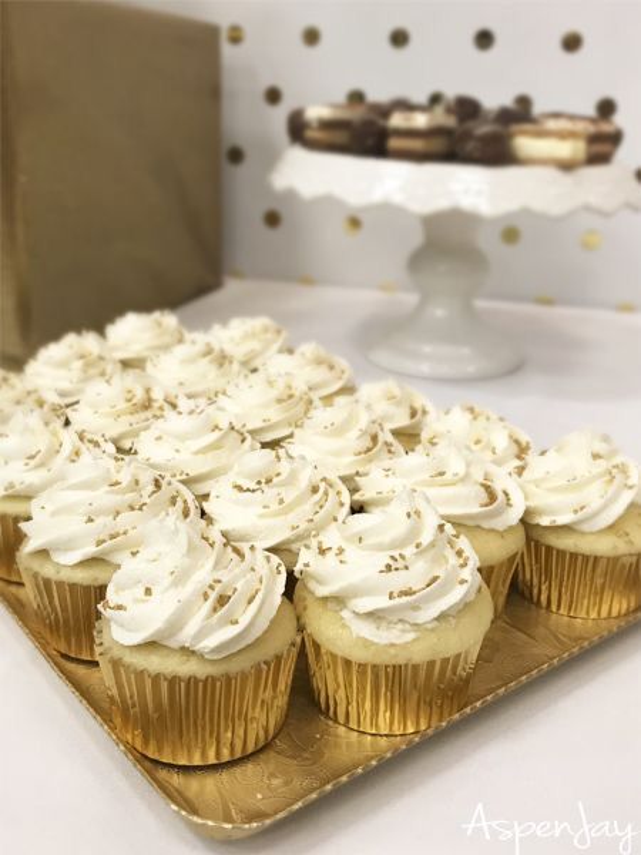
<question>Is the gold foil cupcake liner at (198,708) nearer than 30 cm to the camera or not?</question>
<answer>no</answer>
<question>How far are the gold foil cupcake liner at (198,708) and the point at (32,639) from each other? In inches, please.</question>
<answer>3.8</answer>
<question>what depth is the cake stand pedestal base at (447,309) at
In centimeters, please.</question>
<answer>90.6</answer>
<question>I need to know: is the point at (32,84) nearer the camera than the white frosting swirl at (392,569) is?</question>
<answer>no</answer>
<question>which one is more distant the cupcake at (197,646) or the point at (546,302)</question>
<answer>point at (546,302)</answer>
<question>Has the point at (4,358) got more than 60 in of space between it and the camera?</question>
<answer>no</answer>
